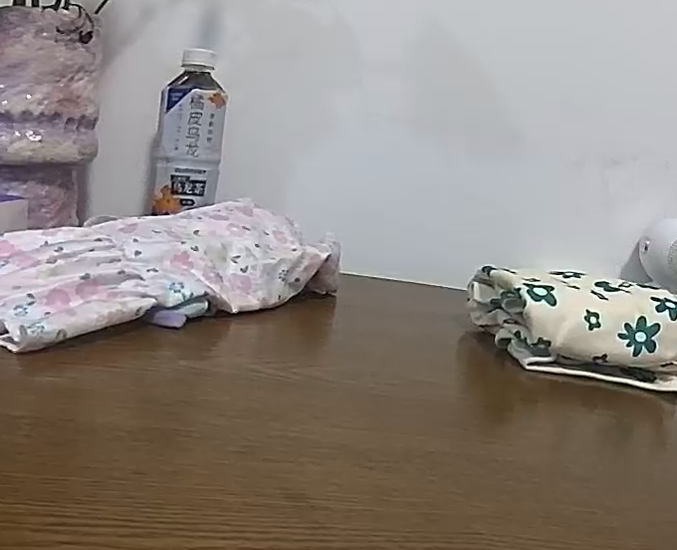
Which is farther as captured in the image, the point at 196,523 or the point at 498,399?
the point at 498,399

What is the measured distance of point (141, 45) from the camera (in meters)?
0.73

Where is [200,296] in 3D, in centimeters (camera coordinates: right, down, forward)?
(-9.4, 1.4, 50.4)

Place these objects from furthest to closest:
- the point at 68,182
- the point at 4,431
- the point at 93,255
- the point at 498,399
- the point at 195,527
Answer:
the point at 68,182 → the point at 93,255 → the point at 498,399 → the point at 4,431 → the point at 195,527

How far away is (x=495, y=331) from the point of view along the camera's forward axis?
0.58 meters

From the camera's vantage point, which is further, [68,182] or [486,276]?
[68,182]

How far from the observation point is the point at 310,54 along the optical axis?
2.466 feet

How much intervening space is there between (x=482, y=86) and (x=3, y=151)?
480 millimetres

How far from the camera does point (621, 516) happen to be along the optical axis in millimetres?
309

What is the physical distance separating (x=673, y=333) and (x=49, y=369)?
0.43m

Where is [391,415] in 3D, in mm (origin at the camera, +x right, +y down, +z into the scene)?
(28, 74, 387)

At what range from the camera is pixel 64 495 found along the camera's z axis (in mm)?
256

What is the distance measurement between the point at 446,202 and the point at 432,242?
46 millimetres

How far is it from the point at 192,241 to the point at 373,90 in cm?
32.0

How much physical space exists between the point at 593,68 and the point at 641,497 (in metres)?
0.58

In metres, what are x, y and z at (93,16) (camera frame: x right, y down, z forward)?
(-0.217, -0.254, 0.643)

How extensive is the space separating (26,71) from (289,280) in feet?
0.99

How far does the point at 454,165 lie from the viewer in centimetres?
78.7

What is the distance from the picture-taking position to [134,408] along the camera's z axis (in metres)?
0.35

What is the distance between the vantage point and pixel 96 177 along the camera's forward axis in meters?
0.75

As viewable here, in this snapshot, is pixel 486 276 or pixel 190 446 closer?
pixel 190 446

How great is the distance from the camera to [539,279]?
0.54 meters

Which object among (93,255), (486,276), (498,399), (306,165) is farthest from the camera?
(306,165)
